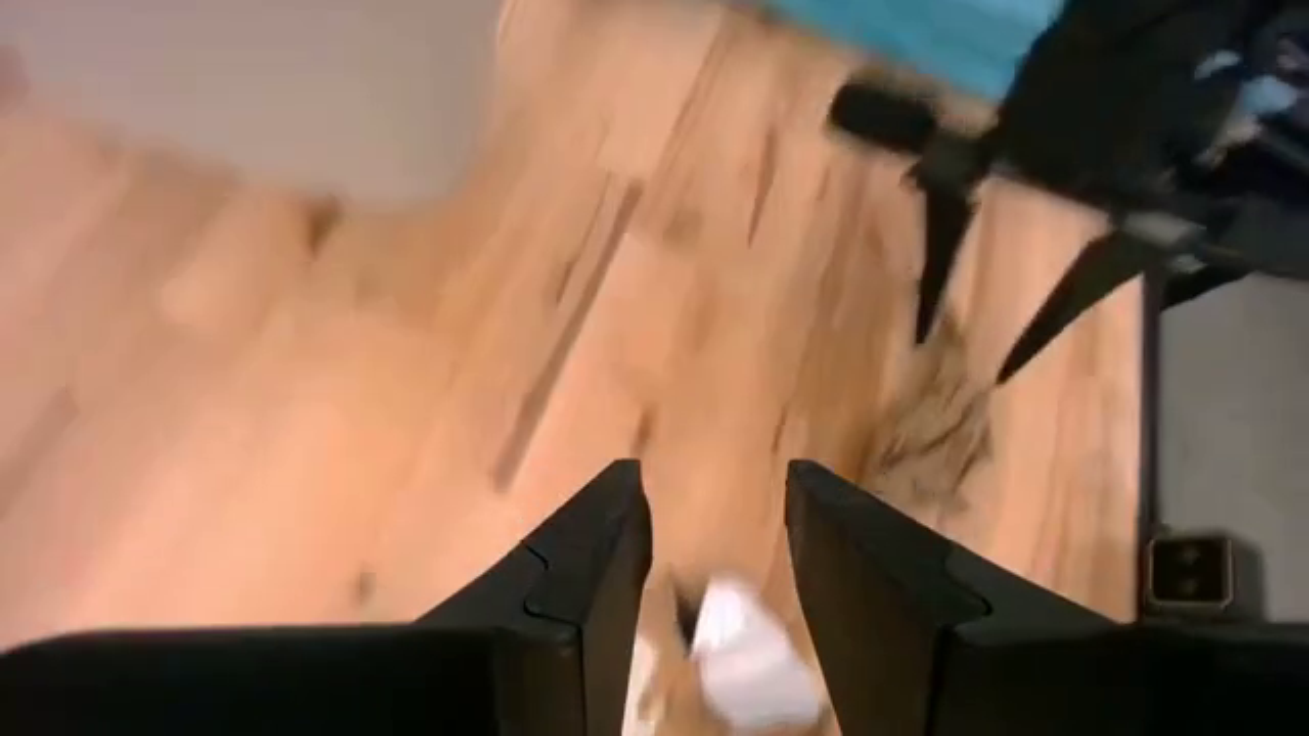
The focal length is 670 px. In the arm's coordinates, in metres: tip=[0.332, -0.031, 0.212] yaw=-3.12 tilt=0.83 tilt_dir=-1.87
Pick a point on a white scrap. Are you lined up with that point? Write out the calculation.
White scrap: pixel (747, 655)
Going straight down, the gripper lands at: (529, 604)
Offset right in the picture ≈ 0.095 m
Offset up in the picture ≈ -0.021 m
Picture right, in the arm's axes = (cos(yaw), sin(yaw)) = (cos(-3.12), sin(-3.12)) = (-1.000, -0.022)
Picture up, in the arm's axes = (-sin(yaw), cos(yaw)) = (0.022, -1.000)
Move = offset right × picture right + offset up × picture up = 0.095 × (-1.000, -0.022) + (-0.021) × (0.022, -1.000) = (-0.095, 0.019) m
Target = tip + move = (0.332, -0.031) + (-0.095, 0.019) = (0.237, -0.012) m
Distance to move = √((-0.095)² + 0.019²) = 0.097 m
Lined up (within 0.02 m)? 0.097 ≥ 0.02, so no
